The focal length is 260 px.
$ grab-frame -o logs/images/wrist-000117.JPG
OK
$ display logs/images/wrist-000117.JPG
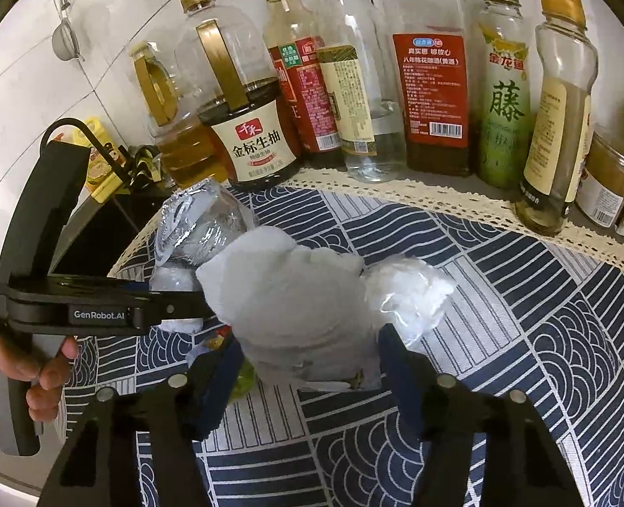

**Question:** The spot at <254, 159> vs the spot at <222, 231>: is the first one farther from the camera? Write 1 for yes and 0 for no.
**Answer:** 1

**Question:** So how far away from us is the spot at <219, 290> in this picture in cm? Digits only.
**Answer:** 15.5

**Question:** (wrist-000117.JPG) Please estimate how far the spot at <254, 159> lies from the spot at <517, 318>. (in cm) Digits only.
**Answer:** 27.7

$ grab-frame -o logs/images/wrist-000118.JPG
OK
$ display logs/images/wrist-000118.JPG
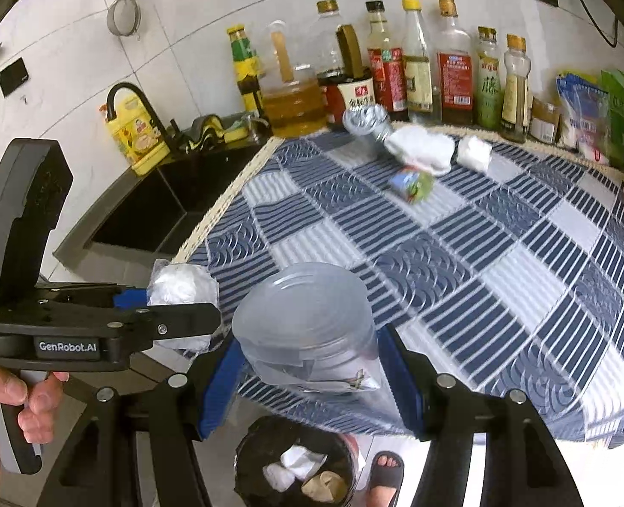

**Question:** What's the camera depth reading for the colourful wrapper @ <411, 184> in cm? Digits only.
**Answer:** 27.0

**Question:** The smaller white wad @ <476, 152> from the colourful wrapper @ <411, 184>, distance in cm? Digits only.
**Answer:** 12.0

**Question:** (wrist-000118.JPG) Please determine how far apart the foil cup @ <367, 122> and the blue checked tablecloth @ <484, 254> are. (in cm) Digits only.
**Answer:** 20.8

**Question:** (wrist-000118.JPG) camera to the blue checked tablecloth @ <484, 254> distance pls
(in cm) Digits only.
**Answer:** 21.4

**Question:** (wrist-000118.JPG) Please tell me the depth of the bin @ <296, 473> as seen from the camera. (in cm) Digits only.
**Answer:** 41.6

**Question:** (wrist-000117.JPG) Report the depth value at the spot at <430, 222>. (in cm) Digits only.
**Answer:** 20.0

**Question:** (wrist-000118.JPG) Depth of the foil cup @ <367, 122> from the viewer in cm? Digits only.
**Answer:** 29.7

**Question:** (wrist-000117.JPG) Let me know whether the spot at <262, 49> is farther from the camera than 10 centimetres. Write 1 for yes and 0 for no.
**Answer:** 1

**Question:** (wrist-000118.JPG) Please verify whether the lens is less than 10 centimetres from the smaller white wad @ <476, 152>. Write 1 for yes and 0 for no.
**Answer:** 0

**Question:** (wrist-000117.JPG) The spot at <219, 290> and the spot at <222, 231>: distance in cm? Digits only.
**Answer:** 4.3

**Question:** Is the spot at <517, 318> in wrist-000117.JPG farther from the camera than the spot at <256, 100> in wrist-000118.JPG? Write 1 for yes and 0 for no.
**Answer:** 0

